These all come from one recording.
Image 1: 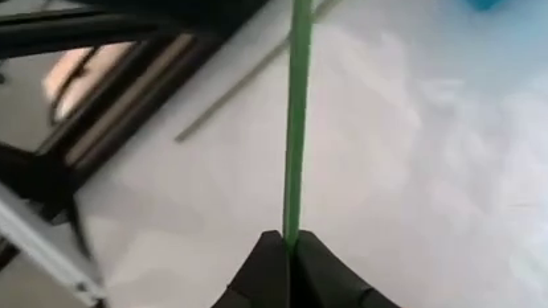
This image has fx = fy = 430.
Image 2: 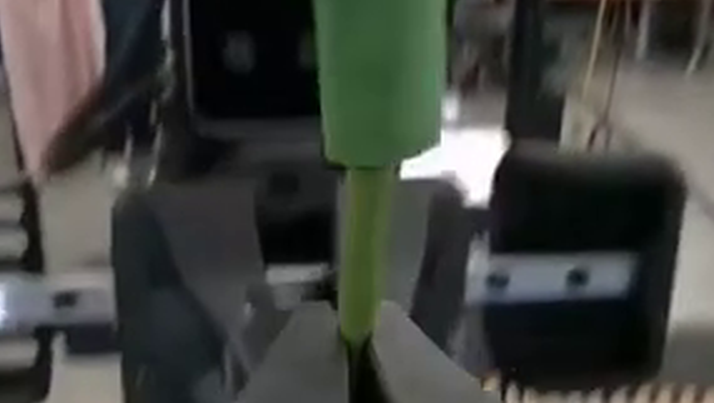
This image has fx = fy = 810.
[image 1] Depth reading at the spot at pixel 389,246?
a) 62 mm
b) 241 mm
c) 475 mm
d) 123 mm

b

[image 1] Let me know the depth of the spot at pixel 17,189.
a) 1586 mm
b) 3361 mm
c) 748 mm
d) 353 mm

d

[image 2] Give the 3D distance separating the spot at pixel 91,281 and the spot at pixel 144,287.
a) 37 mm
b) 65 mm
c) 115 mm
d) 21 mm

d

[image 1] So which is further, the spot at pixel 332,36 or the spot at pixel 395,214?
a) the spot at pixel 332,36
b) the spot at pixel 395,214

a

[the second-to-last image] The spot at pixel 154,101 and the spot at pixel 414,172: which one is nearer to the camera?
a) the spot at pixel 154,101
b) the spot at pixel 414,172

b

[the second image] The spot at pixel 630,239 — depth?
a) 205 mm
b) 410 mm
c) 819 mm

a

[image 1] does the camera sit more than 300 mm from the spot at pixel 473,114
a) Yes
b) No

b

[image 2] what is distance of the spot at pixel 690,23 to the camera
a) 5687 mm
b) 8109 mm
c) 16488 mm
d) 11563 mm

a

